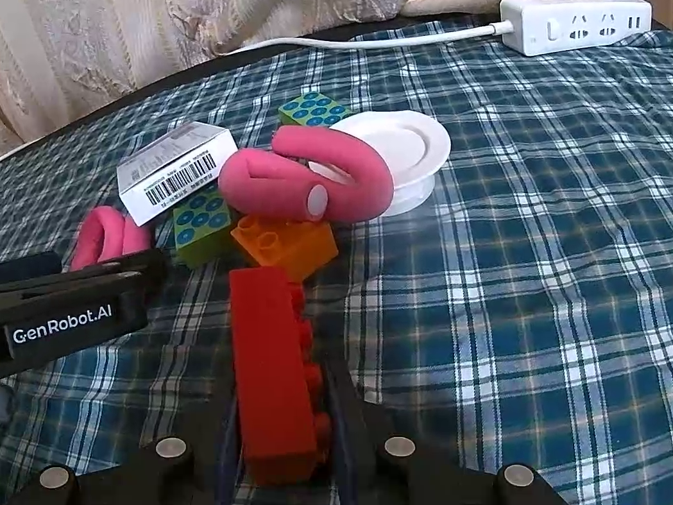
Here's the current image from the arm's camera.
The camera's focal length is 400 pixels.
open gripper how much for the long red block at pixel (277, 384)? roughly 2.1 cm
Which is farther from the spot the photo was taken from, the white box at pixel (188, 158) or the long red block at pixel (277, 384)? the white box
